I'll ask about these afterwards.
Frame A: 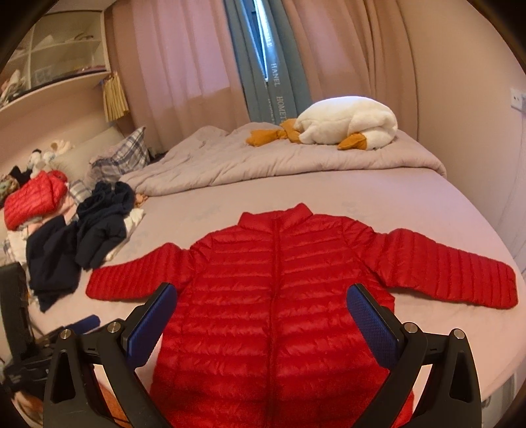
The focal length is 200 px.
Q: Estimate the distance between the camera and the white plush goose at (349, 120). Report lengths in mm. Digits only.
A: 686
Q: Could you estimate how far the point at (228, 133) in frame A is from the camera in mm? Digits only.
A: 1399
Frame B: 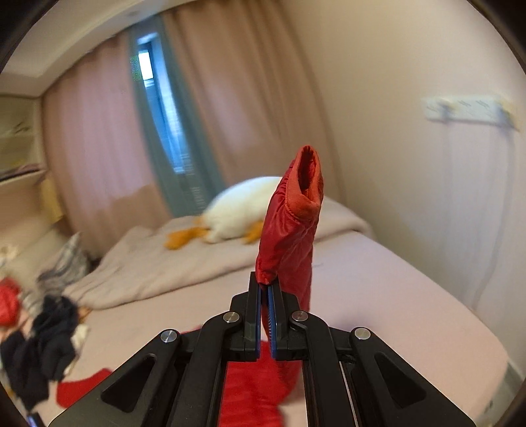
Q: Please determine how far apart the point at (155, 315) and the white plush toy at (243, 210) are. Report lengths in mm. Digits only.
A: 557
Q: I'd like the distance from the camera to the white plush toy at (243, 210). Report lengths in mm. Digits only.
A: 828
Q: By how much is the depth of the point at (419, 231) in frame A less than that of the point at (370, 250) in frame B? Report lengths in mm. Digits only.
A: 241
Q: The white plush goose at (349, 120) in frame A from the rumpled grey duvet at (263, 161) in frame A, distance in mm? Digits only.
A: 396
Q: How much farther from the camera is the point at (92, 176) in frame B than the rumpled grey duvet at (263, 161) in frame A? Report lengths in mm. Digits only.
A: 371
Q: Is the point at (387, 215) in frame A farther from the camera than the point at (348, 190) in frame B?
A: No.
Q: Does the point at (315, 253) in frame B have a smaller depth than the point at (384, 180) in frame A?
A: No.
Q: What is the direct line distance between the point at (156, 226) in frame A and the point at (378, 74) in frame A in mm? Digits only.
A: 1572
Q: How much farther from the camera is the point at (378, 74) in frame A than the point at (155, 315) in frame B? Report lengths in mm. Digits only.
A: 269
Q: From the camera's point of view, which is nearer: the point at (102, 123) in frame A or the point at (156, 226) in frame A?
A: point at (156, 226) in frame A
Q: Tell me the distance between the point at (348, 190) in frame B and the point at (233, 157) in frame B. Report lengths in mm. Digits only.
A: 844
